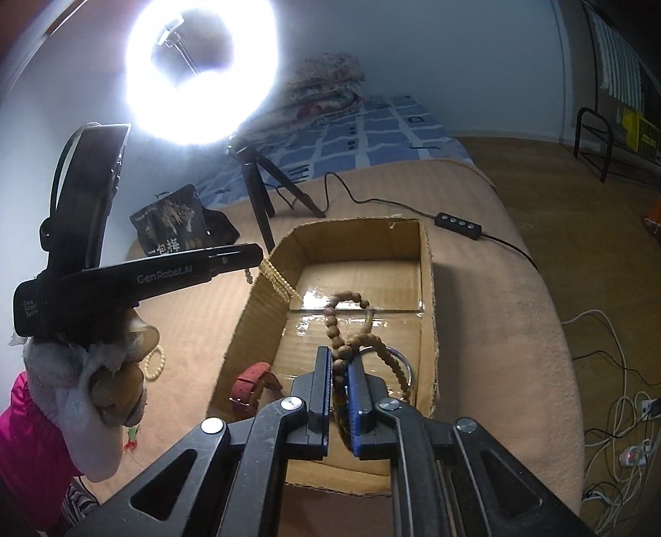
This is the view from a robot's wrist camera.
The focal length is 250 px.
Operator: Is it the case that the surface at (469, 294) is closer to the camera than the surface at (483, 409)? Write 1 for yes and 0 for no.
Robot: 0
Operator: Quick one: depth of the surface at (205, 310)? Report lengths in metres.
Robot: 0.361
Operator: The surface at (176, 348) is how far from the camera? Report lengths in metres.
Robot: 0.327
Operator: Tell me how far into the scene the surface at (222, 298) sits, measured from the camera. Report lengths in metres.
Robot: 0.367
